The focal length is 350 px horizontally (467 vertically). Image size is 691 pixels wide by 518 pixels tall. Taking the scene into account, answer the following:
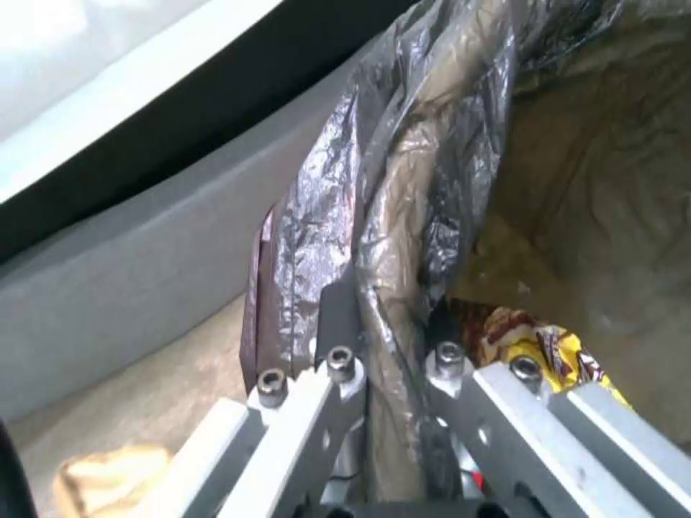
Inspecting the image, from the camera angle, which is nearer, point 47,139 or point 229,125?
point 47,139

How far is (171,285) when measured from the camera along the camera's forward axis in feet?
1.670

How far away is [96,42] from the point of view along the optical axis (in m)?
0.322

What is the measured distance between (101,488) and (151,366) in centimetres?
15.9

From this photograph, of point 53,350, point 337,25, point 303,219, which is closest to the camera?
point 303,219

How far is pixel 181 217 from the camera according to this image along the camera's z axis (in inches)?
18.68

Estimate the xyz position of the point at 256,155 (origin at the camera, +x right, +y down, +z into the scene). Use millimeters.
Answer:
(-127, -119, 519)

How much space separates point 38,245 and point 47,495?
241 millimetres

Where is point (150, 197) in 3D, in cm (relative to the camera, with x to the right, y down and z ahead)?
(-25.1, -6.5, 45.8)

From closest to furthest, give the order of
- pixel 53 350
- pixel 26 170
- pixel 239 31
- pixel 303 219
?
1. pixel 303 219
2. pixel 26 170
3. pixel 239 31
4. pixel 53 350

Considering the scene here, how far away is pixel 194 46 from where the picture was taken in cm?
37.6

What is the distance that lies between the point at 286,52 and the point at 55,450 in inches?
20.27

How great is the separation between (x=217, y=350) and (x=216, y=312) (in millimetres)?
56

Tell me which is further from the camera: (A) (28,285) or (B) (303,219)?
(A) (28,285)

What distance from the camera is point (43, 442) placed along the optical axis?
1.551 feet

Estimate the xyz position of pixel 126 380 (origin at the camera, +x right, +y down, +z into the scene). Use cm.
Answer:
(-32.0, 13.0, 51.9)

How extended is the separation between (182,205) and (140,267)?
84mm

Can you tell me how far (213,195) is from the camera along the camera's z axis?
0.493 meters

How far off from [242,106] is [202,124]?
60 mm

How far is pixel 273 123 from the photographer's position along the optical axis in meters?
0.533

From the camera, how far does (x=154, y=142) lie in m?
0.437

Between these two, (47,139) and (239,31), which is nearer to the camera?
(47,139)

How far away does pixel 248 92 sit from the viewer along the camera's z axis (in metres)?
0.495
